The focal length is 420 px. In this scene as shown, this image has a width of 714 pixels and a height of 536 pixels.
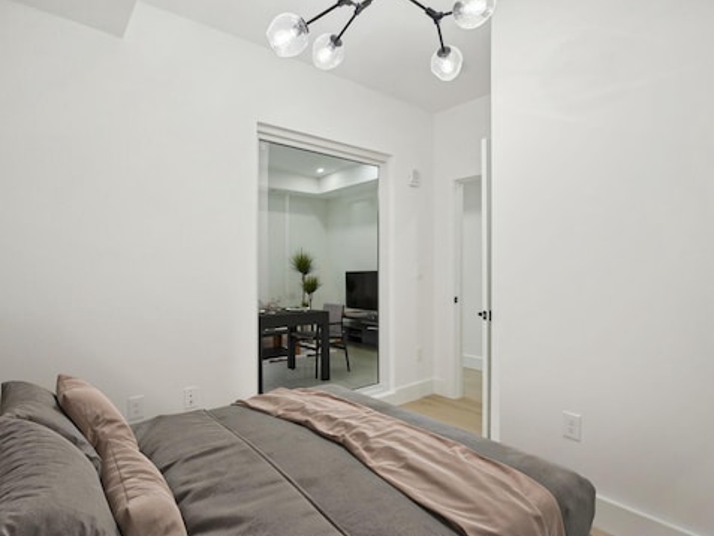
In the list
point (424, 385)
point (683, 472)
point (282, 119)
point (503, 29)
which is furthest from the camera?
point (424, 385)

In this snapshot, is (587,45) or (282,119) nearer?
(587,45)

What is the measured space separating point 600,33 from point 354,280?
2459 millimetres

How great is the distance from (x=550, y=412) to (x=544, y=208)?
1.09 meters

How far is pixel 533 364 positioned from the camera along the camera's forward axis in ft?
7.73

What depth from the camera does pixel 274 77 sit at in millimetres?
2959

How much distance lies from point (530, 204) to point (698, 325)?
36.2 inches

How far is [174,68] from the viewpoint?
97.5 inches

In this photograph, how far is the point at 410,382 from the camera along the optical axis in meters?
3.91

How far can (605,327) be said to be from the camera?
2.09m

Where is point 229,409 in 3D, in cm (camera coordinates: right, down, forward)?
(-60, 66, 190)

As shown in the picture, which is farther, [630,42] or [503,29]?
[503,29]

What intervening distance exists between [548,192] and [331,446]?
171 cm

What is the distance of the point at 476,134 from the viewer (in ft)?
12.6

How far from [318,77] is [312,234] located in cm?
123

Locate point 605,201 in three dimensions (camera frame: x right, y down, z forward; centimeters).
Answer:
(119, -32, 207)

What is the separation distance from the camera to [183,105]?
2.50 meters

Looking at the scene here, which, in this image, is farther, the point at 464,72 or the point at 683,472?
the point at 464,72

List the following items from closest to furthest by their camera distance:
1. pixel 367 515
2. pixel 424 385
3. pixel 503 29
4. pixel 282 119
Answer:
1. pixel 367 515
2. pixel 503 29
3. pixel 282 119
4. pixel 424 385

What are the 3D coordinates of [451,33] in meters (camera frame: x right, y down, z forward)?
(0.62, -1.56, 2.80)

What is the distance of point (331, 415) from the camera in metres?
1.69

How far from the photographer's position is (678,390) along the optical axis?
6.16 ft

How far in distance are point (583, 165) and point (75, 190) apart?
2614 millimetres
